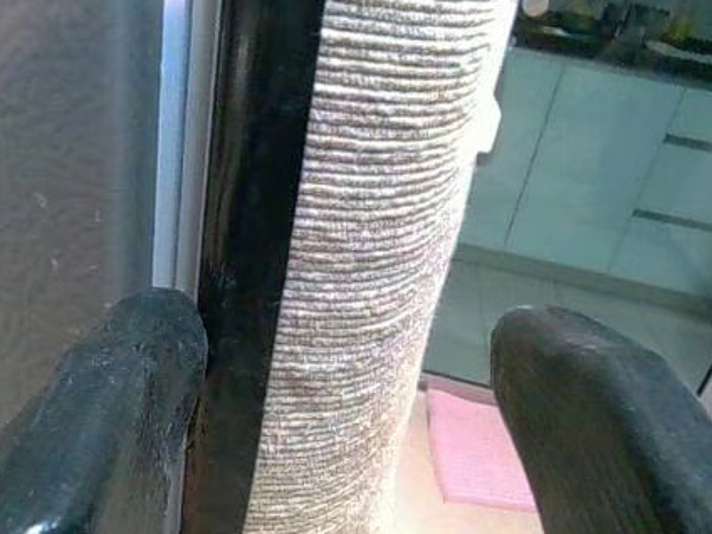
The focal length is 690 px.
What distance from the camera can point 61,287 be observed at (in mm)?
110

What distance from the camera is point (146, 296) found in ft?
0.320

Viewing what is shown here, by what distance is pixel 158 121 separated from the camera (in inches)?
3.77

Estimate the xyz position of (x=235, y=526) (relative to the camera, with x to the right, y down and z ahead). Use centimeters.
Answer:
(-2.1, 4.5, 11.7)

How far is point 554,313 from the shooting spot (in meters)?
0.099

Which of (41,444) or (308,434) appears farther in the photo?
(308,434)

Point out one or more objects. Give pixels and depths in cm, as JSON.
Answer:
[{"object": "dark edge strip", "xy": [257, 193], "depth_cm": 8.7}]

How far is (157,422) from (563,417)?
0.048m

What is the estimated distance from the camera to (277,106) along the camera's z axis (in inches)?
3.22

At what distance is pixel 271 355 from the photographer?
9.9 centimetres

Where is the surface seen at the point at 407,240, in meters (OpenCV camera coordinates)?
(0.007, -0.004, 0.098)

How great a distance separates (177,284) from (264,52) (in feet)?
0.132

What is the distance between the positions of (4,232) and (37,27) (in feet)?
0.112

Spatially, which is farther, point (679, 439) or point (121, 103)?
point (121, 103)

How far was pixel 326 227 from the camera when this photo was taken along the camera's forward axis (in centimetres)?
9.0

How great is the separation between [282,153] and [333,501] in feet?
0.213

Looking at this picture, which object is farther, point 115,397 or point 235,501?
point 235,501

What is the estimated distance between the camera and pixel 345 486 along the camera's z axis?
11.8 centimetres
